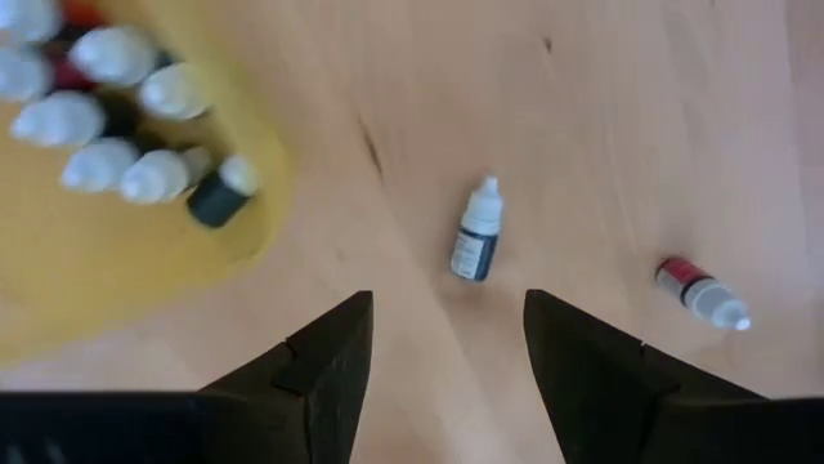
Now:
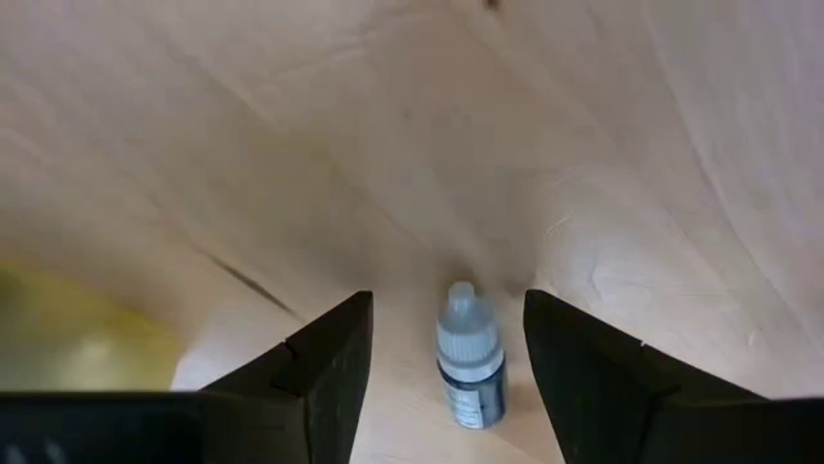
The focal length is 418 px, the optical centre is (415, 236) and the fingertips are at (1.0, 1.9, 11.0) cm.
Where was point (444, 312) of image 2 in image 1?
[479, 186]
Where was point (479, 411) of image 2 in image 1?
[477, 261]
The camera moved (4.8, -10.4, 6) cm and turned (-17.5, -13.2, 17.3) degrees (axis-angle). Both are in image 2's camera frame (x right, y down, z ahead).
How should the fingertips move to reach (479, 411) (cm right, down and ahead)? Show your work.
Match in image 1: (477, 261)
Lens distortion: small
Corrected for the turn = (477, 261) rotated by (17.5, 13.2, -17.3) degrees = (569, 92)
Disparity in y = 92 - 411 = -319 px
Pixels from centre = 92 - 236 = -144 px
Depth = (focal length * move down - pixels from centre * move ahead) / disparity = (418 * (-10.4) - (-144) * 6) / (-319) = (-4347.2 - (-864)) / (-319) = -3483.2 / (-319) = 10.9 cm
Right of the camera = (x - centre x) * depth / focal length = (479 - 415) * 10.9 / 418 = 1.7 cm
Down from the camera = (y - centre y) * depth / focal length = (411 - 236) * 10.9 / 418 = 4.6 cm
Offset = (right, down, depth) - fingertips = (1.7, 4.6, 10.9) - (1.0, 1.9, 11.0) = (0.7, 2.7, -0.1) cm
Would closing now pinch that exact spot? no
